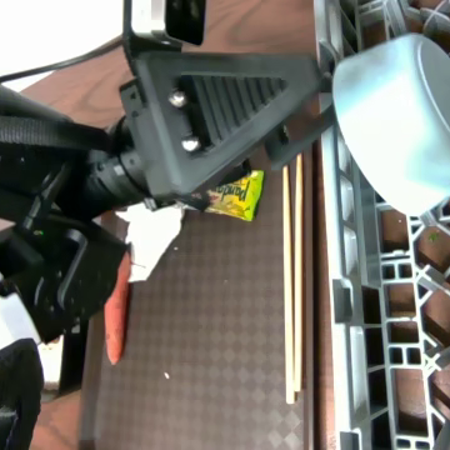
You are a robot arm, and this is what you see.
Operator: I want to know the distance between the gripper fingertips and the thin wooden chopstick at [288, 200]. Report lengths in metres. Reply in plain English.
Robot: Straight-line range from the fingertips to the thin wooden chopstick at [288, 200]: 0.325 m.
